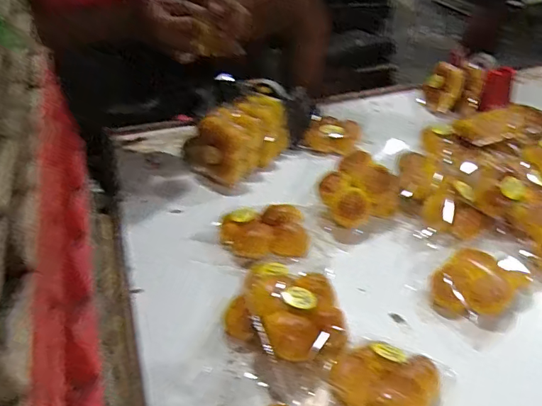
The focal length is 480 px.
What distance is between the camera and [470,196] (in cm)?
72.3

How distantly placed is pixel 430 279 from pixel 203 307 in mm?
316

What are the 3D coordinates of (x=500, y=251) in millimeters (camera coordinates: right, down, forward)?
(349, 74, 674)

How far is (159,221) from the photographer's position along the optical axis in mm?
828

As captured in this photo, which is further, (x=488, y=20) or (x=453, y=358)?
(x=488, y=20)

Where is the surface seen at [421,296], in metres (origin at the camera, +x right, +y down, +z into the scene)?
(0.209, 0.131, 0.636)

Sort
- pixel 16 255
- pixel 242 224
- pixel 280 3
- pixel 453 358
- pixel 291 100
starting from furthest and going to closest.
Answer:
pixel 280 3, pixel 291 100, pixel 242 224, pixel 453 358, pixel 16 255

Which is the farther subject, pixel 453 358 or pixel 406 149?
pixel 406 149

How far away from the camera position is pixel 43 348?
1.045ft

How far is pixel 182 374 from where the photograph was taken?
586 millimetres

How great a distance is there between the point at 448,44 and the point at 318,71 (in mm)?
1516

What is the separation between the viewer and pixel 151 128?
1.077 m

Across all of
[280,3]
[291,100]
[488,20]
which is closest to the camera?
[291,100]

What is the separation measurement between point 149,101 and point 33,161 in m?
0.745

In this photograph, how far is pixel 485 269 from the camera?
0.615m

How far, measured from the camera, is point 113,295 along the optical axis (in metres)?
0.684

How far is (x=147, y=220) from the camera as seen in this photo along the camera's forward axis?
82.8 cm

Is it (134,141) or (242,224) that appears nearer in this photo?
(242,224)

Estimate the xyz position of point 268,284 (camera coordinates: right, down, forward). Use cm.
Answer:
(0.0, 9.7, 57.8)

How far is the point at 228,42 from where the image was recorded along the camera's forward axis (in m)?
0.967

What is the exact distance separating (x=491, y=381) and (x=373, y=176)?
370 millimetres

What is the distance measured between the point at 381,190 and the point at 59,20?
0.728m

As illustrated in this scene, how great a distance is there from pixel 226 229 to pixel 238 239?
0.022 metres
